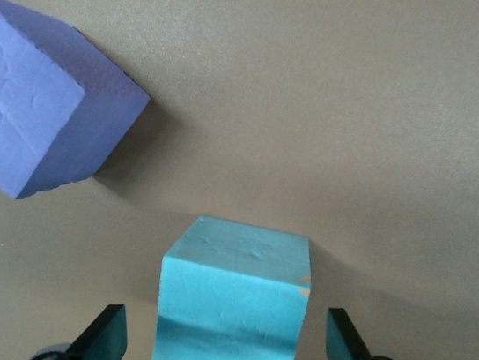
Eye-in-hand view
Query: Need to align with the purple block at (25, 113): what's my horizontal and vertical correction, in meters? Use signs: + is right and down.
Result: [-0.076, -0.096]
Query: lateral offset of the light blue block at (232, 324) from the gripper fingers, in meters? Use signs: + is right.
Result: +0.004
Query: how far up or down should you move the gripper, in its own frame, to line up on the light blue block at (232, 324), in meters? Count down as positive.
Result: -0.012
